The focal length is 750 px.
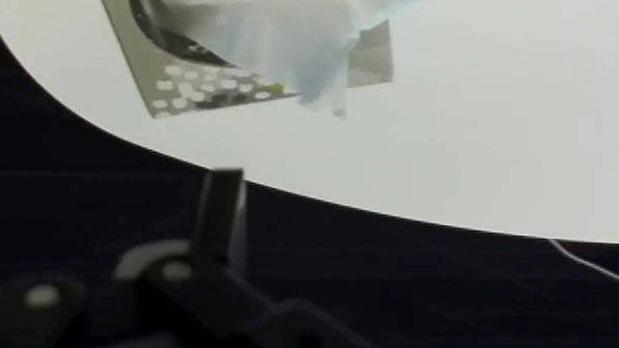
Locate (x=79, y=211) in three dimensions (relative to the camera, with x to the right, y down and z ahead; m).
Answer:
(-0.524, 0.085, 1.726)

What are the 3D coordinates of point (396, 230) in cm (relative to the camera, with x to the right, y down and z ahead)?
(20.9, 13.4, 183.7)

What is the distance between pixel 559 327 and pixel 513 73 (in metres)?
1.841

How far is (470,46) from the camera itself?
0.483 m

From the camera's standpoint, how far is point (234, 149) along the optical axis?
0.538 m

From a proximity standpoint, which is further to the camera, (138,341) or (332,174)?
(332,174)

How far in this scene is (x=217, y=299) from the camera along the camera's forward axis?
0.109 metres

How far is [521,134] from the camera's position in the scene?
21.32 inches

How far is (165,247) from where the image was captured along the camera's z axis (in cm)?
12.4

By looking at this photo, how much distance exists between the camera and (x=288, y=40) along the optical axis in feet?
0.942

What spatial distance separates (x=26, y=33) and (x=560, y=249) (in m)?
1.717

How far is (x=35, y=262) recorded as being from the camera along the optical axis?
184.7 centimetres

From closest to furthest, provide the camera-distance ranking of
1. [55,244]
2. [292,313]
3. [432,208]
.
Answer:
[292,313] → [432,208] → [55,244]

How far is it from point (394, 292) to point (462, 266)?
19.0 cm

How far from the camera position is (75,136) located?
5.124 feet

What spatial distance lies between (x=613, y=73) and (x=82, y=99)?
0.355 meters

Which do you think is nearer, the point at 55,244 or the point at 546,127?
the point at 546,127

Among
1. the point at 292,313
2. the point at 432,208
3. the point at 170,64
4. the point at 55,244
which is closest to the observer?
the point at 292,313

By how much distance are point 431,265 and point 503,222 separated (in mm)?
1363

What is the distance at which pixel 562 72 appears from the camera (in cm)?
50.2

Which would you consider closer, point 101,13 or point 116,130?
point 101,13

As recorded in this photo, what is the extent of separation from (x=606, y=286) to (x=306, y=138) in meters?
1.752

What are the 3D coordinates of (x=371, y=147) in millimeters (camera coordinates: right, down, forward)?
(45, -20, 543)
